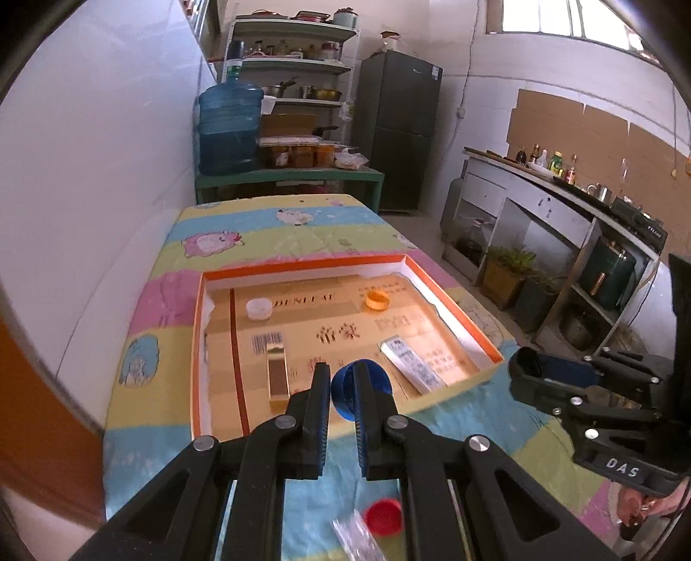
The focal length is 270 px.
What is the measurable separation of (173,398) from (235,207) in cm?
53.6

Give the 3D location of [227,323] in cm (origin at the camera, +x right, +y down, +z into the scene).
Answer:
(-13.0, 2.4, 28.0)

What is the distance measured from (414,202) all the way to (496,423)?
242.1 centimetres

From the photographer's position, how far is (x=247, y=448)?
2.58 inches

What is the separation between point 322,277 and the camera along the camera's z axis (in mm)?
375

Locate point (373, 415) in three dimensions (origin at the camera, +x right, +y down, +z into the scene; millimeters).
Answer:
(10, 38, 83)

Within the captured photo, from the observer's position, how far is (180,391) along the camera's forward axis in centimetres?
20.7

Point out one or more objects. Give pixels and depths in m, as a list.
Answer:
- blue cap (343, 394): 0.118 m
- red cap (382, 515): 0.143 m

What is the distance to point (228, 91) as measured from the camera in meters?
0.69

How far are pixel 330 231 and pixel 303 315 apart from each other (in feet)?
0.89

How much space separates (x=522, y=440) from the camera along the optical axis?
19.8 cm

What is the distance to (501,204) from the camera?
1.15 meters

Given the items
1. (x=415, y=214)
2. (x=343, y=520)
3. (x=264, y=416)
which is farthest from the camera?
(x=415, y=214)

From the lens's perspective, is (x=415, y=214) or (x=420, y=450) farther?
(x=415, y=214)

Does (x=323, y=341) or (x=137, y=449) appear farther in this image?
(x=323, y=341)

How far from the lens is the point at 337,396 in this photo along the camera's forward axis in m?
0.12

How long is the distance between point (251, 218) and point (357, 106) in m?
1.96

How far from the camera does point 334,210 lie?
0.63m
